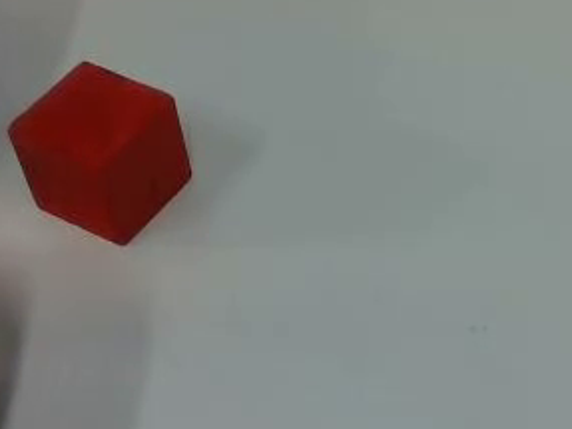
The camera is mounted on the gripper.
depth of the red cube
Roughly 49.6 cm from the viewpoint.
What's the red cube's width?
roughly 7.5 cm
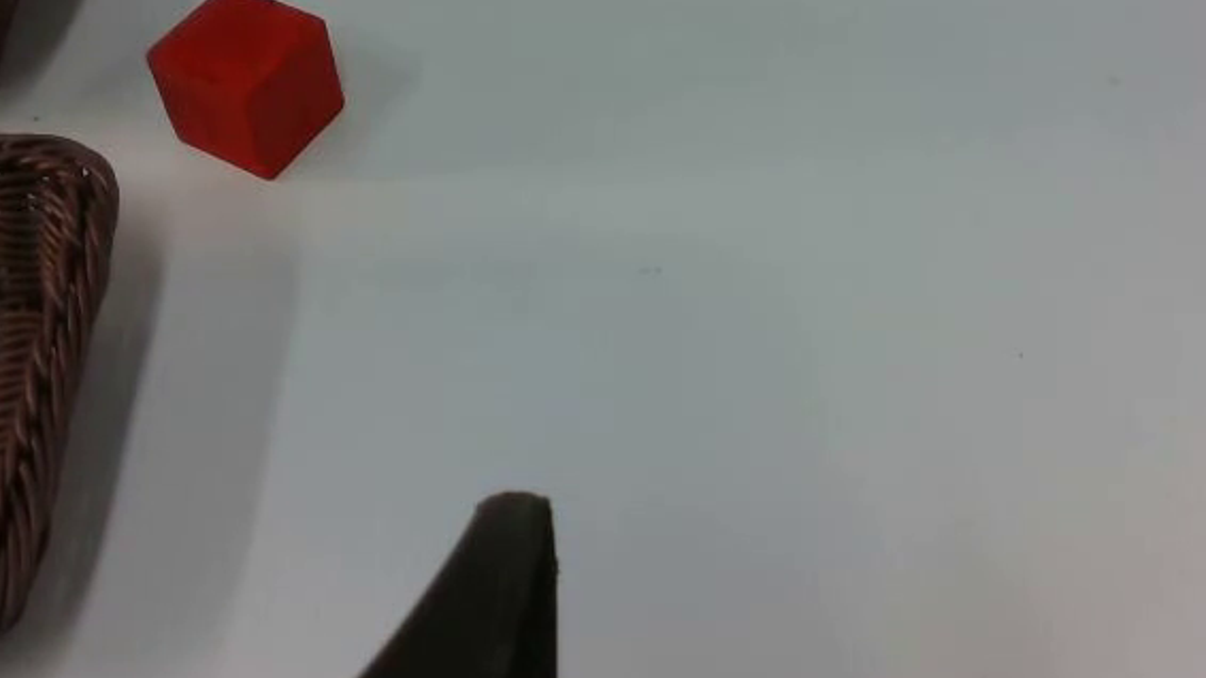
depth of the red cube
Roughly 49.4 cm from the viewpoint.
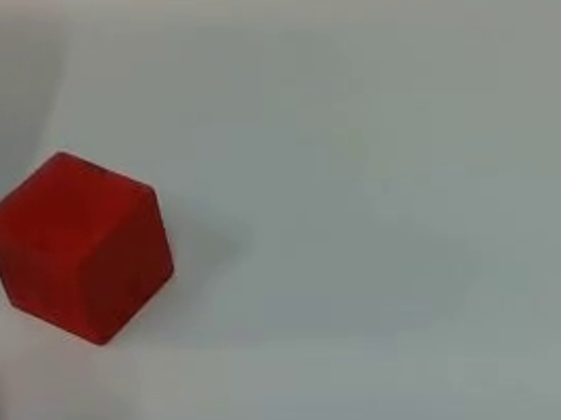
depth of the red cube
Roughly 49.4 cm from the viewpoint.
